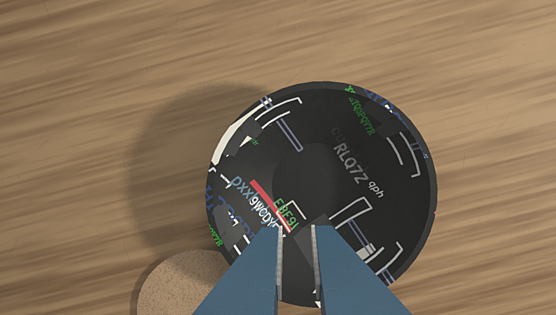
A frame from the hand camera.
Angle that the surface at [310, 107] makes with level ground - 46°
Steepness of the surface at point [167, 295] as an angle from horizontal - 0°
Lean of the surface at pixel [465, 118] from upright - 90°
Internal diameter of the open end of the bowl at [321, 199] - 5.1 in
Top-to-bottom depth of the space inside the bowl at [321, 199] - 1.4 in
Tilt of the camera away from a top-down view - 8°
